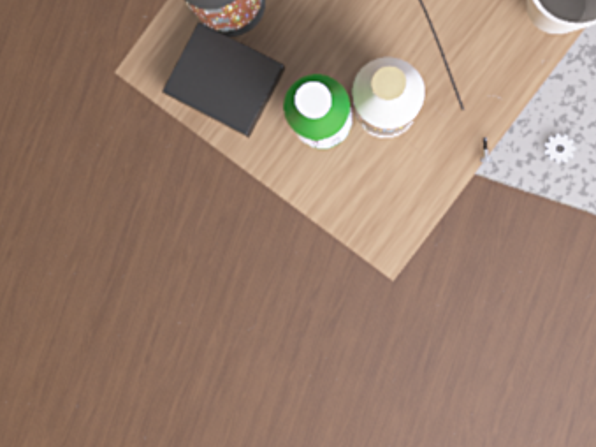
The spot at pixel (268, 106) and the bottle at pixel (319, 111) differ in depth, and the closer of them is the bottle at pixel (319, 111).
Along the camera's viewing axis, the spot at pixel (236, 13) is 99.6cm out.
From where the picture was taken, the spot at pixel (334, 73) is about 109.7cm away.
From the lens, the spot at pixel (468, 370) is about 202.6cm away.
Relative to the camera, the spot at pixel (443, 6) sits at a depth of 108.9cm.
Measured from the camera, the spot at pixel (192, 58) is 107.1cm away.
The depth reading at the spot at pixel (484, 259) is 202.3cm.
